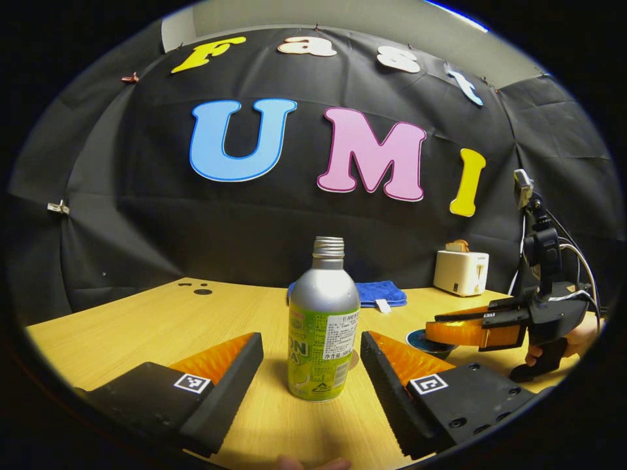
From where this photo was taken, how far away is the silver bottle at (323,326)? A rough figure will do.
14 centimeters.

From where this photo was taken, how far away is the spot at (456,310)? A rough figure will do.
40 centimeters.

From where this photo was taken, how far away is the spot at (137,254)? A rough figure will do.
48 centimeters.

